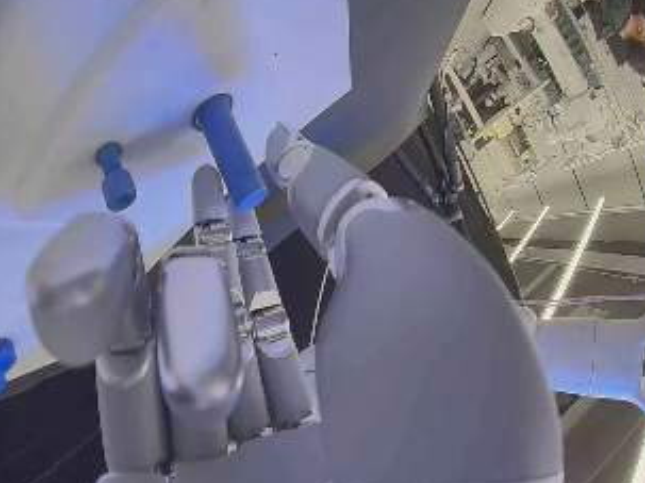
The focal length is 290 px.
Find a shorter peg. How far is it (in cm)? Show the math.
Pixel: (111, 173)
Edges: (105, 143), (124, 209)
Size in pixels = √((124 - 105)² + (209 - 143)²) = 69 px
Real size ≈ 2.3 cm
Distance from the camera = focal length · real size / size in pixels = 290 · 2.3 / 69 = 9.7 cm
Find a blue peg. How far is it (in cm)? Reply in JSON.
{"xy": [228, 150], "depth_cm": 11.5}
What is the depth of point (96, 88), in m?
0.072
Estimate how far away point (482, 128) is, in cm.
278.2
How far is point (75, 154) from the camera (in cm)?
8.3
